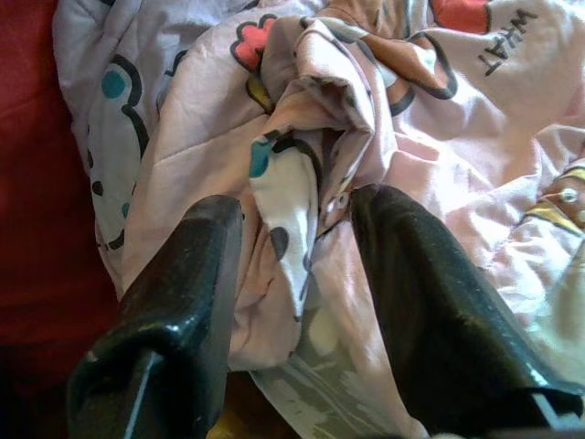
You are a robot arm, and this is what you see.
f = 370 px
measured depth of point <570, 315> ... 256 millimetres
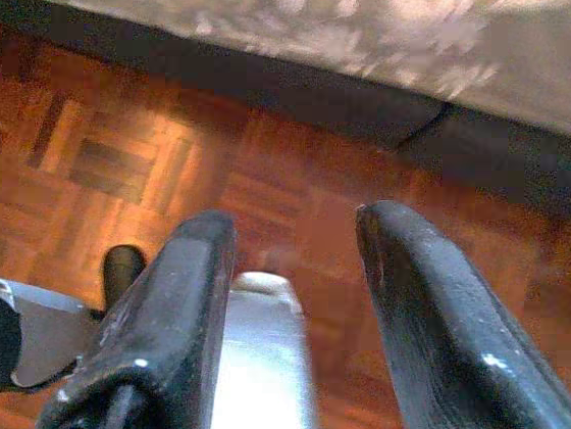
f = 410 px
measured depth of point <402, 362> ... 74 millimetres
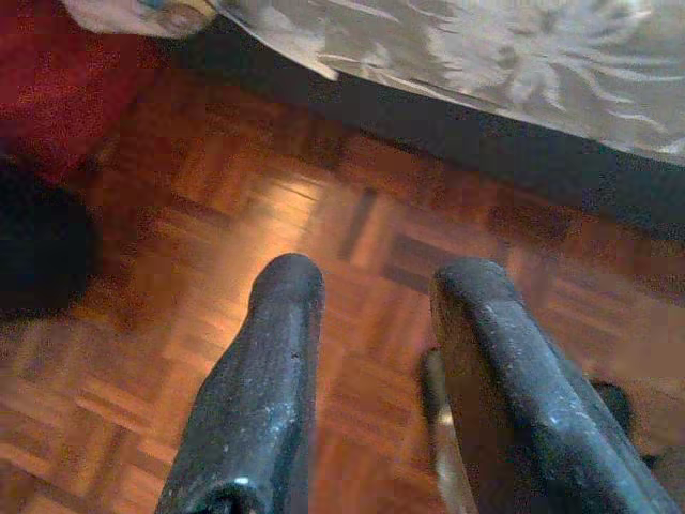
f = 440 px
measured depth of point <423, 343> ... 679 millimetres
